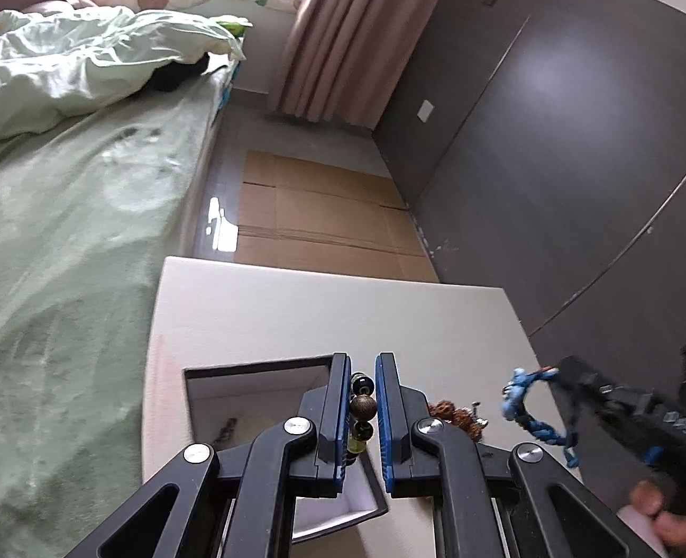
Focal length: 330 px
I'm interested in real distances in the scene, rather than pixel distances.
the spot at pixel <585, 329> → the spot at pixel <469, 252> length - 18.5 inches.
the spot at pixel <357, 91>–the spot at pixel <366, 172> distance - 17.6 inches.
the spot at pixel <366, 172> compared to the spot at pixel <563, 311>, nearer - The spot at pixel <563, 311>.
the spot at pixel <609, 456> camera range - 17.9 inches.
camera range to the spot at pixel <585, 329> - 23.0 inches.
